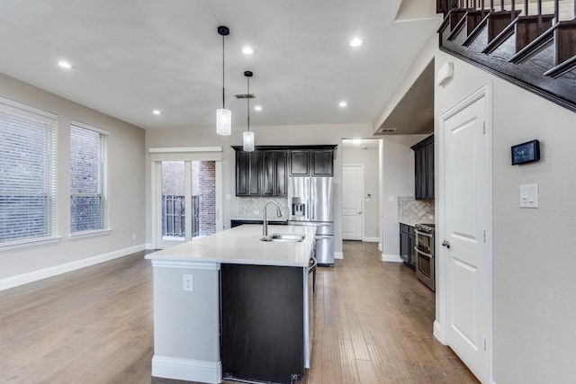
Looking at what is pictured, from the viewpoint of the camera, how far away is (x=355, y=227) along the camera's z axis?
802cm

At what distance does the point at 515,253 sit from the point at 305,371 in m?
1.60

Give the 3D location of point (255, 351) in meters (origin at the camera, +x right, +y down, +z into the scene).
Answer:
(-0.23, 1.11, 1.91)

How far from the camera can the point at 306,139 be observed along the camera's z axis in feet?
19.5

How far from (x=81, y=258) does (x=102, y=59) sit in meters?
3.52

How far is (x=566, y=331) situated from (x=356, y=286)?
114 inches

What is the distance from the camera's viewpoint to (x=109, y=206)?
17.9ft

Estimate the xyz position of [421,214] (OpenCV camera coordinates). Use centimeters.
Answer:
(264, 44, 540)

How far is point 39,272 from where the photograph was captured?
13.5 feet

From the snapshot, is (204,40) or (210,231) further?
(210,231)

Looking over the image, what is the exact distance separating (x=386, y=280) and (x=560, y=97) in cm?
355

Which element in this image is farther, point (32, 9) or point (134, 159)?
point (134, 159)

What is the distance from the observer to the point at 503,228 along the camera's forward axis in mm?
1651

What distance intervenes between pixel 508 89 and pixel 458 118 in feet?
1.95

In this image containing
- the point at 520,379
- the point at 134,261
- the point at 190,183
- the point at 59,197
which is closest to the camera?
the point at 520,379

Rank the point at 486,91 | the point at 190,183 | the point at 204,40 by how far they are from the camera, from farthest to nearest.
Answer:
the point at 190,183, the point at 204,40, the point at 486,91

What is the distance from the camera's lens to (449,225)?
235 centimetres

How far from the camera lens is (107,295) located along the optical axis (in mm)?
3545

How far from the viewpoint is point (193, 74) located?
11.5 ft

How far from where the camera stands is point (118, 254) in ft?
18.6

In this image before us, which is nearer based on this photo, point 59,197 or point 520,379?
point 520,379

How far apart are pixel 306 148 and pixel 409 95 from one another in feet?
7.41

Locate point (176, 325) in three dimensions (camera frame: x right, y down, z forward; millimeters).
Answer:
(-801, 960, 1969)
